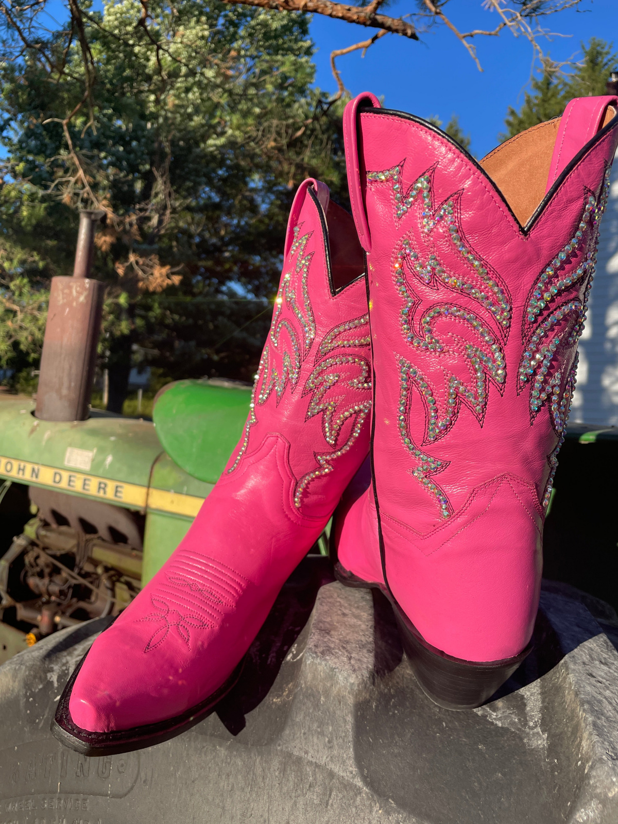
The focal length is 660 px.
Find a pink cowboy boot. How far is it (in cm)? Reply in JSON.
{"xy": [246, 505], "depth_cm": 38.6}
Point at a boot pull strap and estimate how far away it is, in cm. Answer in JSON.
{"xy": [355, 164], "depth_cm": 31.6}
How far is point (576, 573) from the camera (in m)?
0.532
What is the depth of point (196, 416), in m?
0.552
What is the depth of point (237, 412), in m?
0.549
